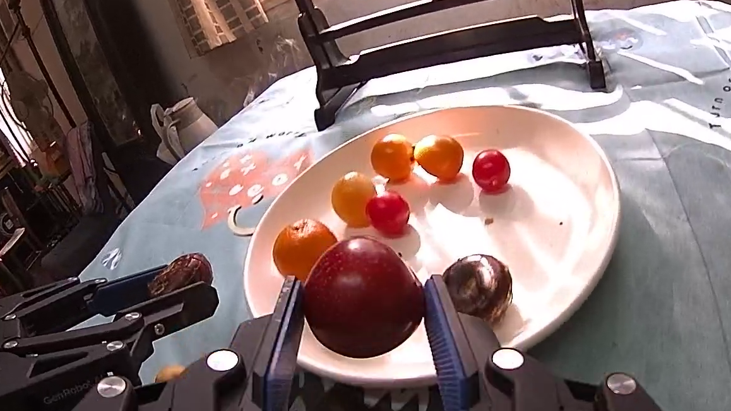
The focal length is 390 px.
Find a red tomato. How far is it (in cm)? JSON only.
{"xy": [492, 171], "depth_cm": 26.4}
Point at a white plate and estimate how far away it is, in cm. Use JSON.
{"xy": [555, 219], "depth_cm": 22.8}
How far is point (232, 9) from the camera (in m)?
1.112
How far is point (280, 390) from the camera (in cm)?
7.5
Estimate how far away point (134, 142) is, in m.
1.548
